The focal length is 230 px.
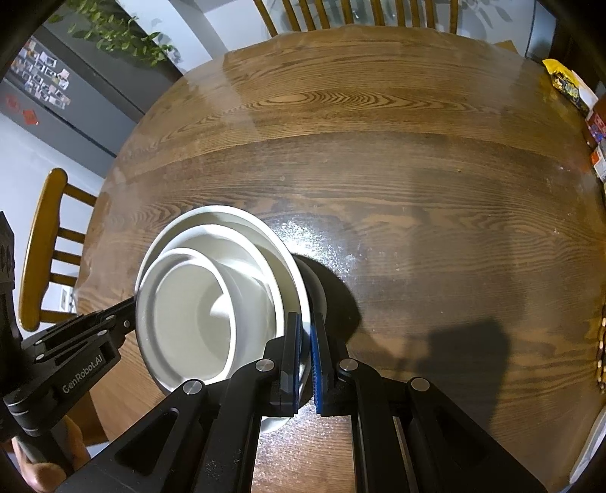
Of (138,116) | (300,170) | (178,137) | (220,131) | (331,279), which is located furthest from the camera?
(138,116)

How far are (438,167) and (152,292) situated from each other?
0.817ft

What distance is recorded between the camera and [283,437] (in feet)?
0.515

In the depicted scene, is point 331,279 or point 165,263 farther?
point 331,279

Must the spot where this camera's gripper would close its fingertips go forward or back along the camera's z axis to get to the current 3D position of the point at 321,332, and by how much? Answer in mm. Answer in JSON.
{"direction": "back", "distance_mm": 30}

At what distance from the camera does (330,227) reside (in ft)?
0.622

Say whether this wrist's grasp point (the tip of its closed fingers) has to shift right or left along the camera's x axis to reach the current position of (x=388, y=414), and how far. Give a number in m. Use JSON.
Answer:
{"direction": "right", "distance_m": 0.024}

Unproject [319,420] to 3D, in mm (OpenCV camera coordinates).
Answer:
(15, 129, 154)

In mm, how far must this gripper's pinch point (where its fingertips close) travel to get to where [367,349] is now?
64

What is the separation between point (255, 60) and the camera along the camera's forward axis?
0.299m

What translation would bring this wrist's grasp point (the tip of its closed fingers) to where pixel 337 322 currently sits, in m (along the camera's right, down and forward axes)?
(0.026, 0.012, 0.041)

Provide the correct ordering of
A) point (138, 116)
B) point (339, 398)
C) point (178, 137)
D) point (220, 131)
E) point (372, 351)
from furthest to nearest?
point (138, 116) > point (178, 137) > point (220, 131) > point (372, 351) > point (339, 398)

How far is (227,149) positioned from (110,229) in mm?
253

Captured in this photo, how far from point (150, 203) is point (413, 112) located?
347 millimetres

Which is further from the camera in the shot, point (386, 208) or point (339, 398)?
point (386, 208)

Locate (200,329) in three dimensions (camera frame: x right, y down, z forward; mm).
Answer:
(-70, 49, 147)

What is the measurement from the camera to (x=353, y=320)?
168mm

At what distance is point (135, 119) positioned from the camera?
751mm

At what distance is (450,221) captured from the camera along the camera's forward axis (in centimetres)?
16.2

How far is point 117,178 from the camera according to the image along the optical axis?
1.103 feet

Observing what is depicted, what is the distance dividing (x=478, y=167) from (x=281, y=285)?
21.0 cm

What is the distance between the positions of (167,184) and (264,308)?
0.255 m

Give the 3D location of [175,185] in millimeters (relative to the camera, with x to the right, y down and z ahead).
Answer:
(-164, -95, 261)

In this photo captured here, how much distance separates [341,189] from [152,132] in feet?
1.291

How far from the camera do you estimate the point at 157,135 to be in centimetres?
32.1

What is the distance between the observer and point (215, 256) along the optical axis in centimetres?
13.6

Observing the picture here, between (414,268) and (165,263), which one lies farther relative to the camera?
(414,268)
